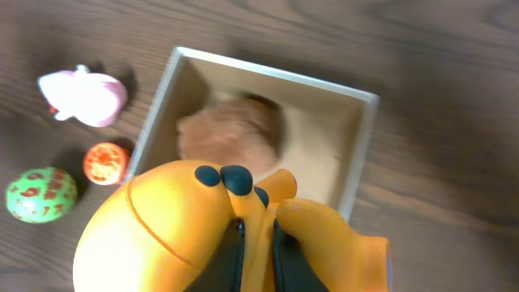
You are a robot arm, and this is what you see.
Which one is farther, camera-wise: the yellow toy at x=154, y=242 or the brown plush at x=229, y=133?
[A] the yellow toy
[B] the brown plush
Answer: [B]
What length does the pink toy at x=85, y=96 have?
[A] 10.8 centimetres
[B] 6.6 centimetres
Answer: [A]
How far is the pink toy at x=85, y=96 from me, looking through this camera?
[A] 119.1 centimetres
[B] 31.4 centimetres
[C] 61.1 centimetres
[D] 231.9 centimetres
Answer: [B]
